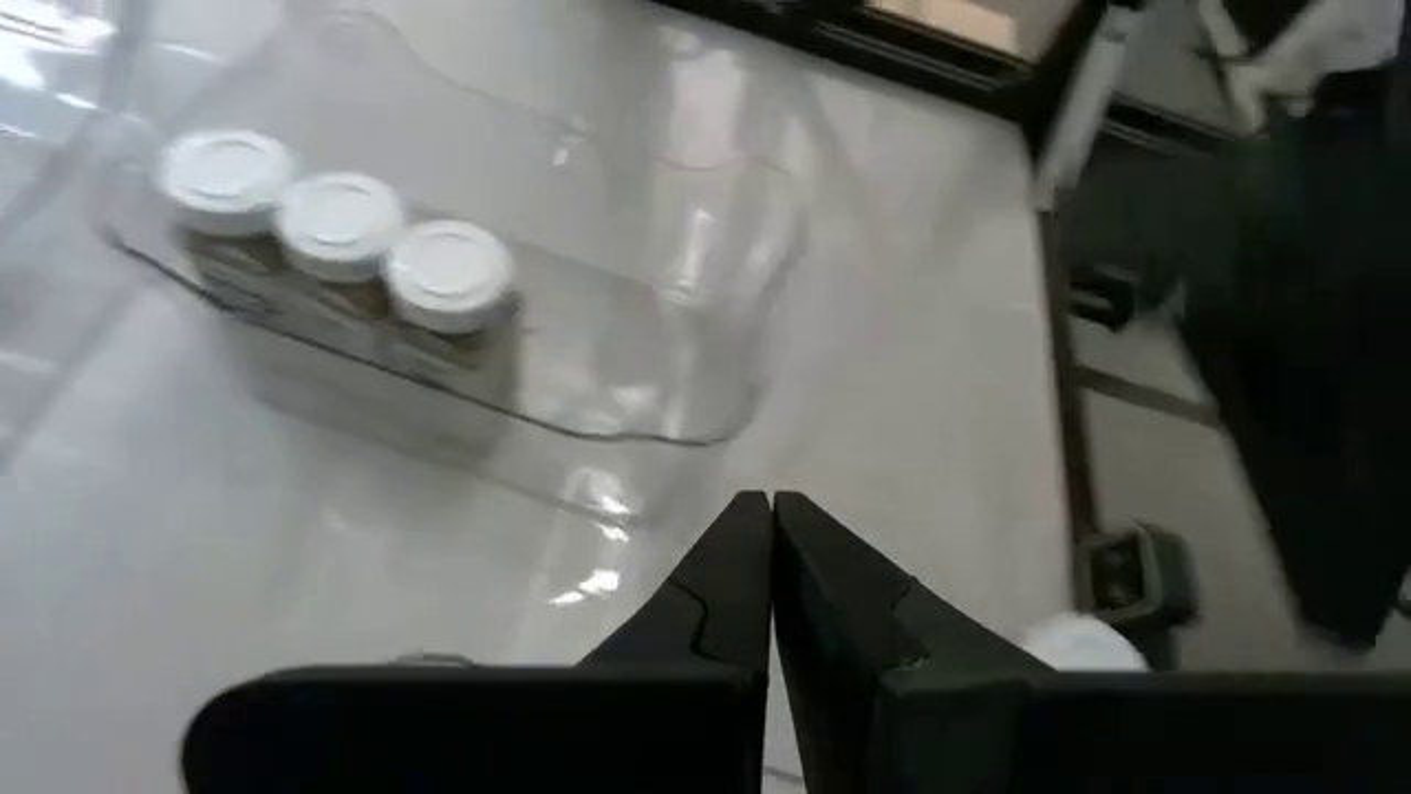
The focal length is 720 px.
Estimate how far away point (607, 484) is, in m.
0.361
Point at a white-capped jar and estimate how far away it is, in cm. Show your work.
Position in the image: (448, 272)
Edge pixels: (450, 221), (450, 362)
Apparent size = 362 - 221 = 141 px
True size ≈ 5.5 cm
Depth = focal length · true size / apparent size = 720 · 5.5 / 141 = 28.1 cm
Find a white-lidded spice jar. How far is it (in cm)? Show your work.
Position in the image: (340, 219)
Edge pixels: (325, 298), (349, 173)
Apparent size = √((349 - 325)² + (298 - 173)²) = 127 px
True size ≈ 5.0 cm
Depth = focal length · true size / apparent size = 720 · 5.0 / 127 = 28.3 cm
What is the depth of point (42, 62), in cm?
41.4
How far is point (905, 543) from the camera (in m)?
0.382
